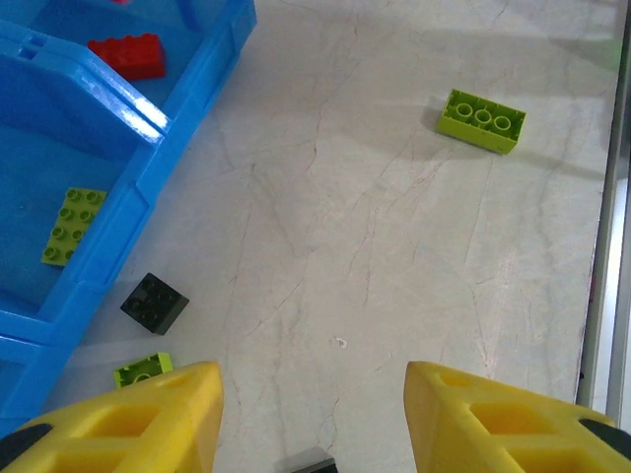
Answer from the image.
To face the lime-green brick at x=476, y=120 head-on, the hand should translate 13.7 cm right and 2.0 cm up.
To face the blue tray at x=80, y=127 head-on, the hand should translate 16.8 cm left and 2.2 cm up.
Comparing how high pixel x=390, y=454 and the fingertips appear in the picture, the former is lower.
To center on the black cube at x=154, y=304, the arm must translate left.
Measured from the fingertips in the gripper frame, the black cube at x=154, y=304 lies 10.9 cm left, 8.7 cm down and 15.3 cm forward.
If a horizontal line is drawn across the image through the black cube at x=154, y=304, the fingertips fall below it.
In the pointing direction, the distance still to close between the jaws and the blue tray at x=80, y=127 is 22.0 cm.
